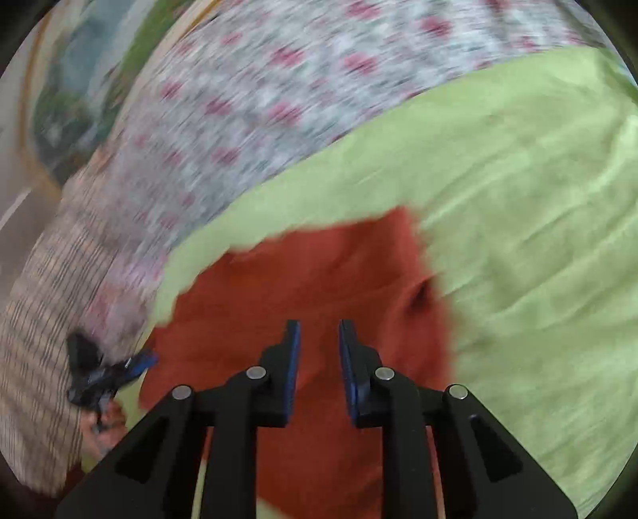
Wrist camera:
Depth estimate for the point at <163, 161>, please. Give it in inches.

15.6

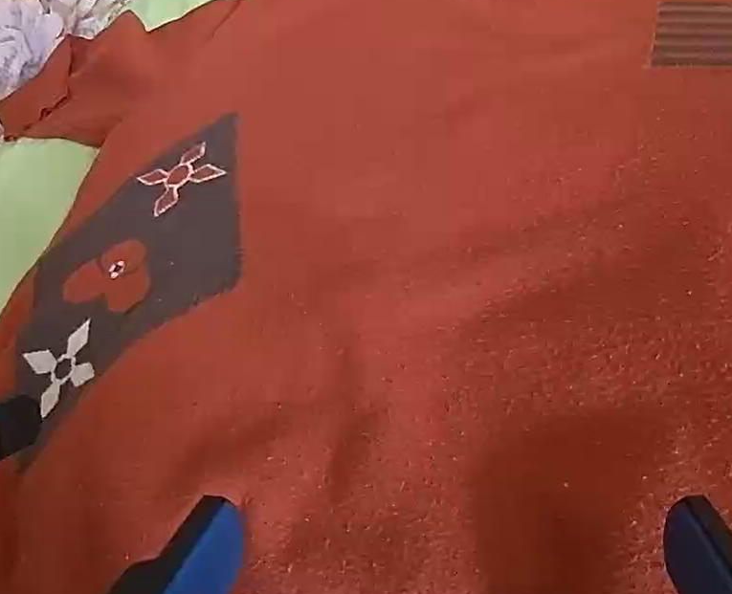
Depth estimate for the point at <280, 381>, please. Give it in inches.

9.0

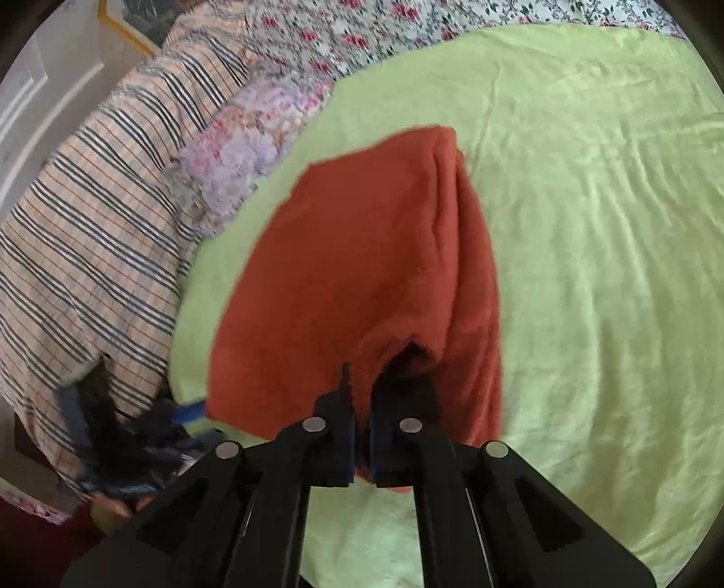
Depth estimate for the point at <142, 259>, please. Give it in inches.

16.1

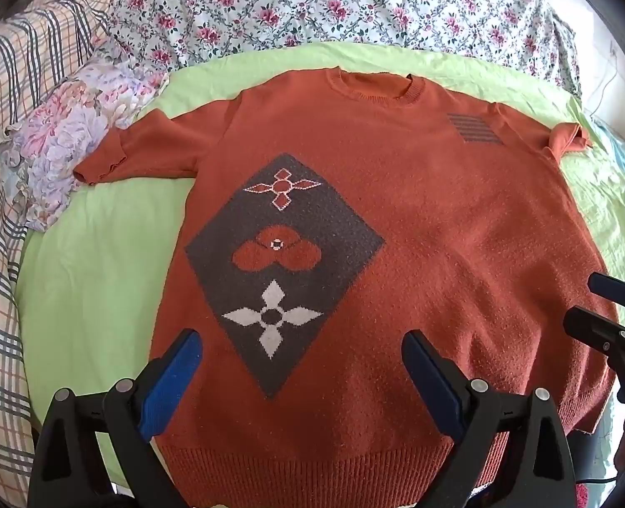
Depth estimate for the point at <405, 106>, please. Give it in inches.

14.0

